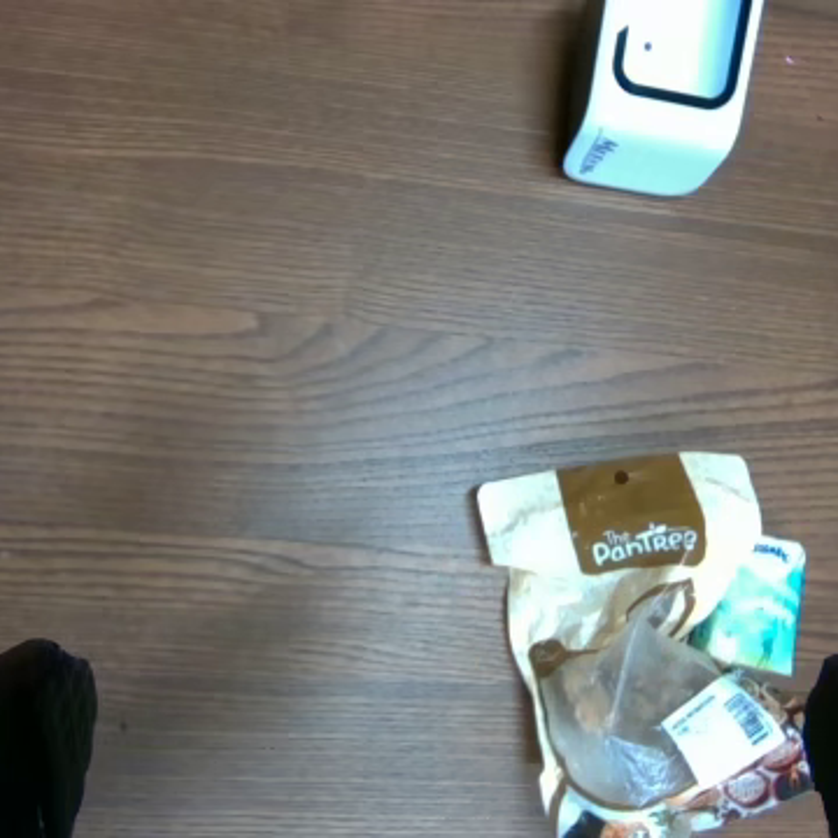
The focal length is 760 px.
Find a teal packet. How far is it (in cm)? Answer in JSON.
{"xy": [746, 636], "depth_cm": 41.4}
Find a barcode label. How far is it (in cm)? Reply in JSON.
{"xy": [725, 732], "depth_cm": 36.8}
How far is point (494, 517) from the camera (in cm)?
42.4
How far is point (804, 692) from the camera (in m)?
0.445
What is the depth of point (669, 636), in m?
0.406
